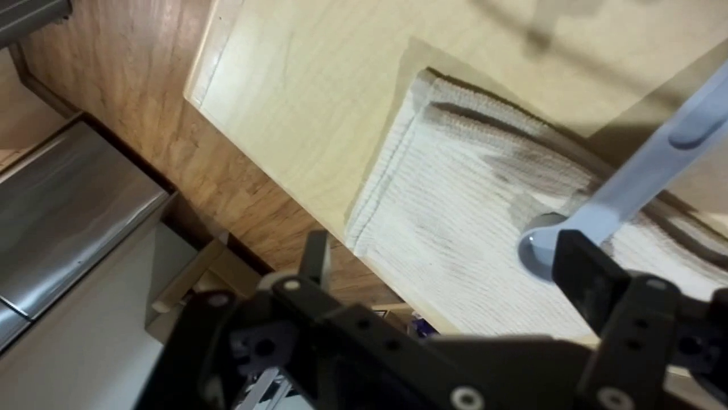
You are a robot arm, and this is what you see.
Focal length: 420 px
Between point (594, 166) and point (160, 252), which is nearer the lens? point (594, 166)
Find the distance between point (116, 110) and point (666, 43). about 10.8 ft
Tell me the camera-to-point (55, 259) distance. about 9.6 ft
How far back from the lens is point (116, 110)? about 9.3 ft
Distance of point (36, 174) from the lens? about 9.9 ft
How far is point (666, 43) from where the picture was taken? about 0.5 ft
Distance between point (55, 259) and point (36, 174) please about 2.1 ft
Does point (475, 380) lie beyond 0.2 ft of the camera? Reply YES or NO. YES
